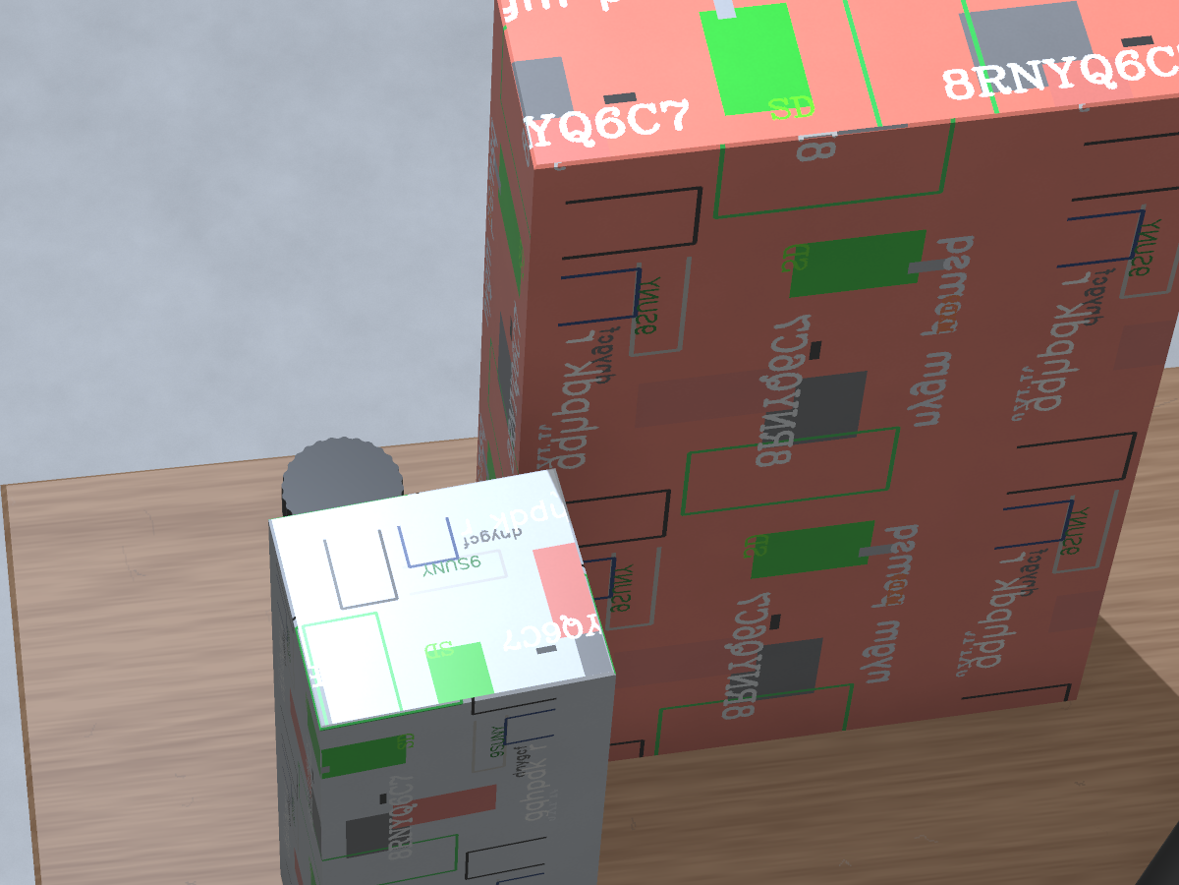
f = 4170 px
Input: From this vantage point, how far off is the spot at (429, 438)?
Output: In this image, the depth of the spot at (429, 438) is roughly 2.412 m.
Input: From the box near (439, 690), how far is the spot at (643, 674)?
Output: The Euclidean distance from the box near (439, 690) to the spot at (643, 674) measures 0.184 m.
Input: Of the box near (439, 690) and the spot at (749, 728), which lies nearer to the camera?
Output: Of the box near (439, 690) and the spot at (749, 728), the camera is closer to the box near (439, 690).
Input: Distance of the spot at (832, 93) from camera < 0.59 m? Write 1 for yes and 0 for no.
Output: 0
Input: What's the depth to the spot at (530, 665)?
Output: In camera coordinates, the spot at (530, 665) has a depth of 1.091 m.
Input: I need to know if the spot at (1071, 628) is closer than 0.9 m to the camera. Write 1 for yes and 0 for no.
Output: 0
